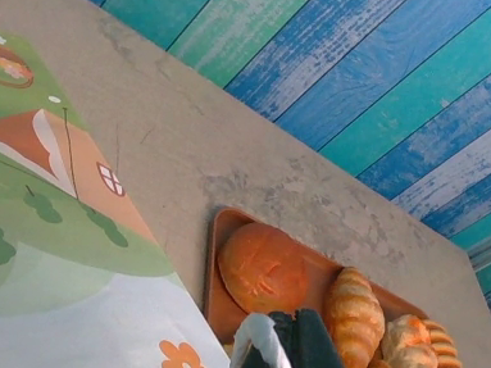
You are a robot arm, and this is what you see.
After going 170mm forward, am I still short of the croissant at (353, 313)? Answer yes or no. yes
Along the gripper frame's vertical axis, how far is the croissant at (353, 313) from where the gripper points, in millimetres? down by 296mm
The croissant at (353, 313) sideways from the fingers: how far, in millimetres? right by 64mm
